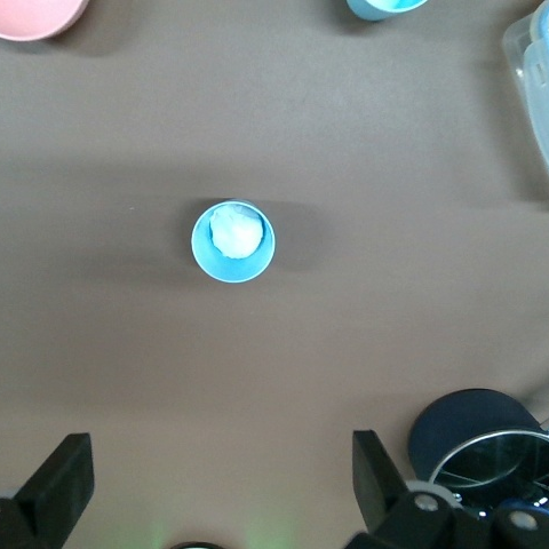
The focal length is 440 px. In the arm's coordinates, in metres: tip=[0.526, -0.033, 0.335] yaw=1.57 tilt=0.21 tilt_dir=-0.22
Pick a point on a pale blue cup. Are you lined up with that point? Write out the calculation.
Pale blue cup: at (225, 269)
Where the gripper would land: (253, 237)
Error right in the image ≈ -0.029 m
Error up in the image ≈ -0.030 m
Image right, in the arm's axes = (cos(yaw), sin(yaw)) = (cos(1.57), sin(1.57)) = (0.001, 1.000)
Image up, in the arm's axes = (-sin(yaw), cos(yaw)) = (-1.000, 0.001)
Move = error right × image right + error up × image up = -0.029 × (0.001, 1.000) + (-0.030) × (-1.000, 0.001) = (0.030, -0.029) m
New position = tip + move = (0.526, -0.033) + (0.030, -0.029) = (0.556, -0.062) m
Distance to move = √(0.030² + (-0.029)²) = 0.042 m
Lined up (within 0.02 m)? 0.042 ≥ 0.02, so no
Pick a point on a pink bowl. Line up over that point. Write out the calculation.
Pink bowl: at (13, 20)
Where the gripper would land: (253, 237)
Error right in the image ≈ -0.217 m
Error up in the image ≈ 0.209 m
Image right, in the arm's axes = (cos(yaw), sin(yaw)) = (cos(1.57), sin(1.57)) = (0.001, 1.000)
Image up, in the arm's axes = (-sin(yaw), cos(yaw)) = (-1.000, 0.001)
Move = error right × image right + error up × image up = -0.217 × (0.001, 1.000) + 0.209 × (-1.000, 0.001) = (-0.209, -0.217) m
New position = tip + move = (0.526, -0.033) + (-0.209, -0.217) = (0.317, -0.250) m
Distance to move = √((-0.209)² + (-0.217)²) = 0.301 m
Already lined up (within 0.02 m)? 0.301 ≥ 0.02, so no
